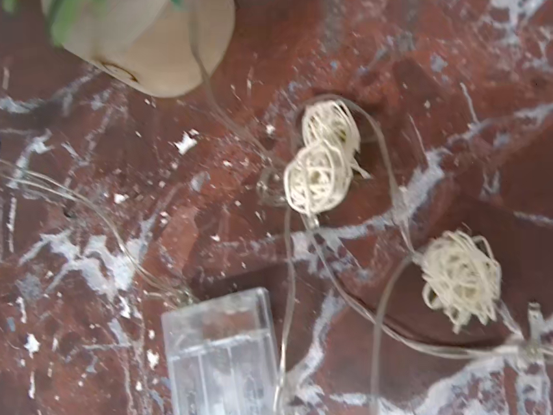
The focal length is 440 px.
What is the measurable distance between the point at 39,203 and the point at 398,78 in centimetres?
22.9

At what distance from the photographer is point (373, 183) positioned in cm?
21.3

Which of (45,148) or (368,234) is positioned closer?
(368,234)

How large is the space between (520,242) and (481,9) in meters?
0.109

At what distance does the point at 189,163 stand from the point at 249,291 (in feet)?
0.267

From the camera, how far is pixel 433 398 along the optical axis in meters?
0.188

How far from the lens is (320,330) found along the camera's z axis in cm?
21.5

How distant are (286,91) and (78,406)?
7.83 inches

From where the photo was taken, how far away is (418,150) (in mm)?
205

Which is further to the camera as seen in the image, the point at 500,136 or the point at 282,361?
the point at 282,361

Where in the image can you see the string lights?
(462, 281)

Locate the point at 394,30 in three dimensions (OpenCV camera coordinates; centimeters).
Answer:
(6.2, -8.5, 21.9)

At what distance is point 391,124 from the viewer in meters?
0.213

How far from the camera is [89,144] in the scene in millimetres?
293

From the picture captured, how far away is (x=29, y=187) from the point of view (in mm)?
308

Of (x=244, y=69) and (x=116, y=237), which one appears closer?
(x=244, y=69)

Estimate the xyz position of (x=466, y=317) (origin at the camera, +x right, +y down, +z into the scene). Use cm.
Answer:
(8.6, 4.6, 18.3)

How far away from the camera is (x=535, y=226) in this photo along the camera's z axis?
0.583ft
